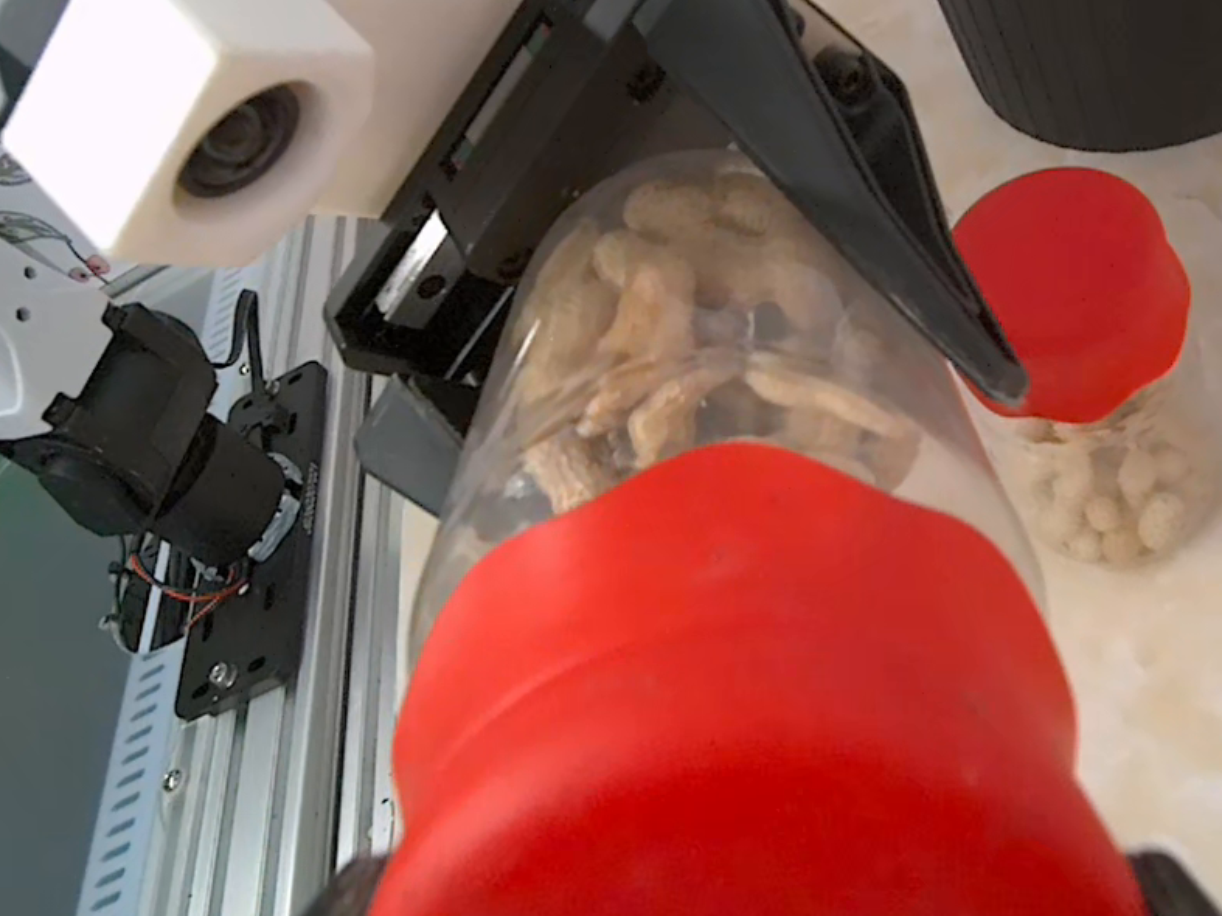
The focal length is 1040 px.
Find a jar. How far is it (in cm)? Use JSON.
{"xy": [1151, 460], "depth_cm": 34.7}
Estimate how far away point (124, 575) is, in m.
0.607
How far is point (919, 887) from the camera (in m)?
0.073
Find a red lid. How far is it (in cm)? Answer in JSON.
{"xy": [1069, 252], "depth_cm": 30.0}
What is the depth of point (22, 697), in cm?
60.2
